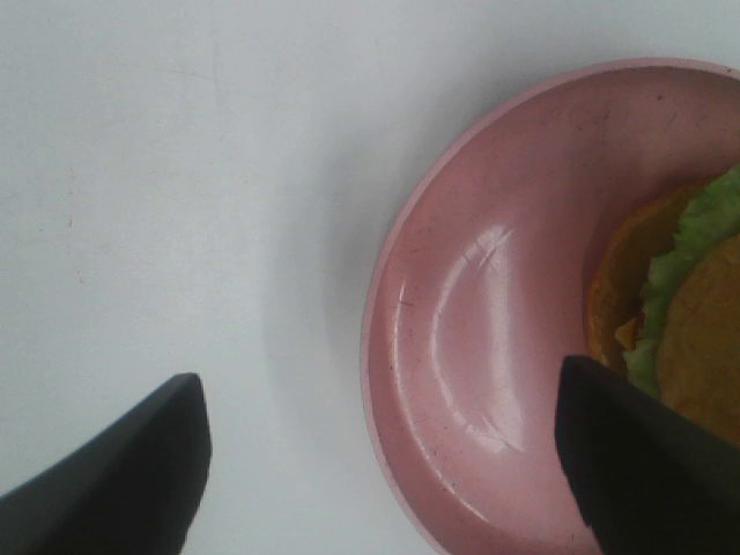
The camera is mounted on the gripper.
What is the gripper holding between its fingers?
The gripper isn't holding anything between its fingers.
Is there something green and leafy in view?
Yes, there is something green and leafy that looks like lettuce.
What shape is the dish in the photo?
The dish is round.
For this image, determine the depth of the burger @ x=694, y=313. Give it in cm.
16.9 centimetres
